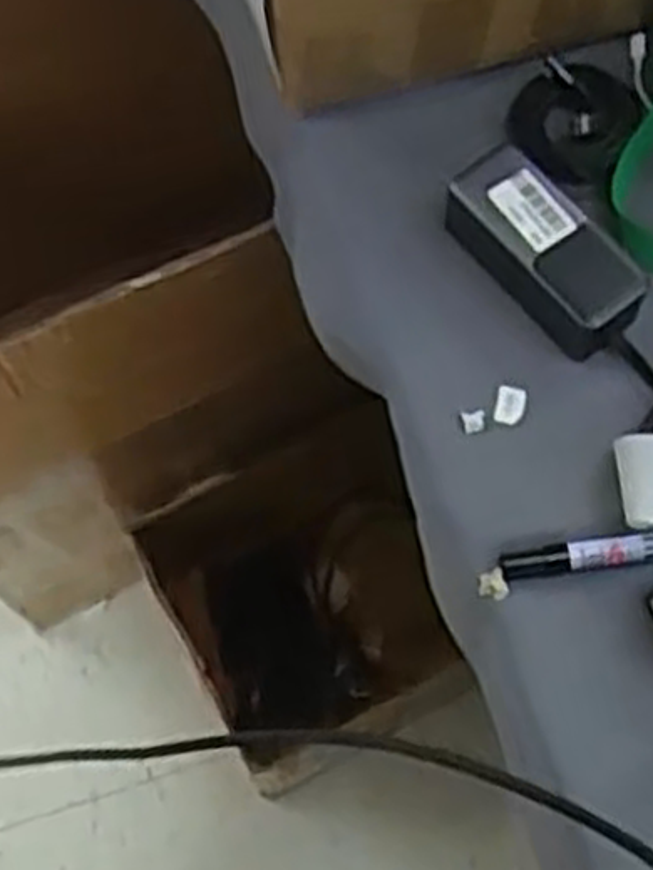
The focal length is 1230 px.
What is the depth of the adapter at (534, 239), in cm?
75.0
